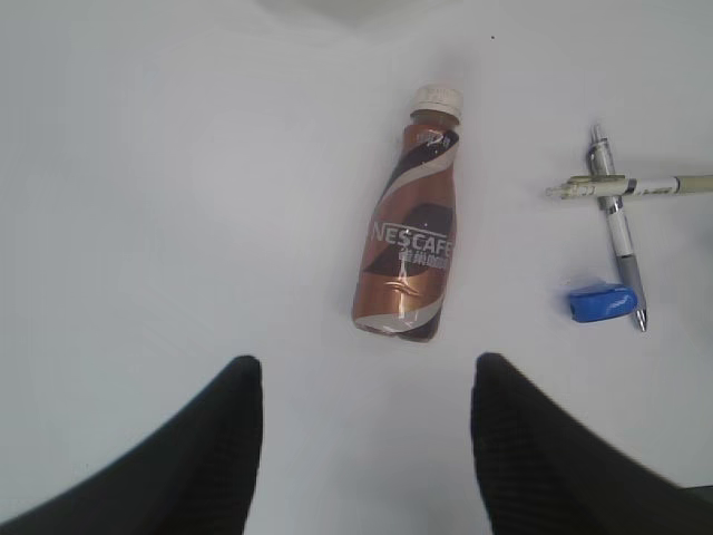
The coffee measures 5.1 cm across.
Judging from the image, the coffee is about 16.2 cm long.
